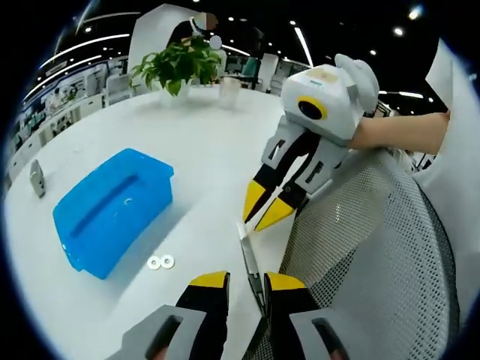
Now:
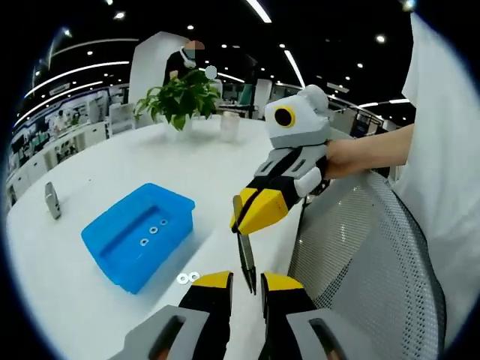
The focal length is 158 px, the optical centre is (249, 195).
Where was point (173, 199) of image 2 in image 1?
[151, 166]
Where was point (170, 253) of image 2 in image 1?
[144, 230]
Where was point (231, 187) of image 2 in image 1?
[224, 156]
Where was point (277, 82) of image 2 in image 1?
[284, 58]
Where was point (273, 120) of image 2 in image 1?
moved
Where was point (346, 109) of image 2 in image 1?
hidden
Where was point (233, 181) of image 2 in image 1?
[226, 149]
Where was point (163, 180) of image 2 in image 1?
[149, 146]
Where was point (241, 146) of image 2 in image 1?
[240, 114]
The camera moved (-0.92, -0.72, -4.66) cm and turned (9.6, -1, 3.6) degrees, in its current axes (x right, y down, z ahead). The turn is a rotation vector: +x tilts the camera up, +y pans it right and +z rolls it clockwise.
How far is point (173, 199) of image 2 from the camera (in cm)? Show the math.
Same point in image 1: (151, 166)
Lens distortion: too large to triangulate
Depth by eye: about 24.1 cm
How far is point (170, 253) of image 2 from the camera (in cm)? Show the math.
Same point in image 1: (144, 230)
Lens distortion: too large to triangulate
Depth by eye: about 20.3 cm
